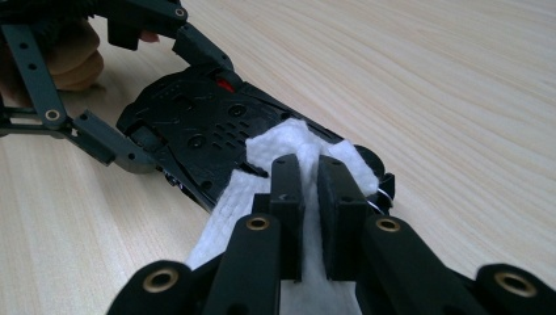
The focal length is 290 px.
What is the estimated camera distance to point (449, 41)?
0.233m

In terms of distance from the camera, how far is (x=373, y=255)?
62 mm

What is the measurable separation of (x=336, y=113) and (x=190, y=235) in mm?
118

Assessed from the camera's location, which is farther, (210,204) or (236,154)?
(236,154)

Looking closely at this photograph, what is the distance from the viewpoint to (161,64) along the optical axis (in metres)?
0.238

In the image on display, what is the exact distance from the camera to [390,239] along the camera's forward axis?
0.062m

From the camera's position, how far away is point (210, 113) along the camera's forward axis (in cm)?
15.5

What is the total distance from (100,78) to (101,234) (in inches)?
5.65

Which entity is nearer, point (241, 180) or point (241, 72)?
point (241, 180)

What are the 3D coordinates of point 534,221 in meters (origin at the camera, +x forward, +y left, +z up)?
(0.139, -0.126, -0.031)

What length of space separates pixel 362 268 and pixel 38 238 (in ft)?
0.551

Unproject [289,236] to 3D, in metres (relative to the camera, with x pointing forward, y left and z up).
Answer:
(0.073, -0.003, -0.020)

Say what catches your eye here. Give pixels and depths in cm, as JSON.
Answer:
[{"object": "white wipe", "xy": [282, 142], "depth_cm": 9.8}]

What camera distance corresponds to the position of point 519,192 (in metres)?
0.148

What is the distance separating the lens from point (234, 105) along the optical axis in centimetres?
15.8

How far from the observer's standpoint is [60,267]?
0.458ft

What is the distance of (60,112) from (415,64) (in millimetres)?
227

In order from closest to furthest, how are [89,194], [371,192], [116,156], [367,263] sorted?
[367,263]
[371,192]
[116,156]
[89,194]
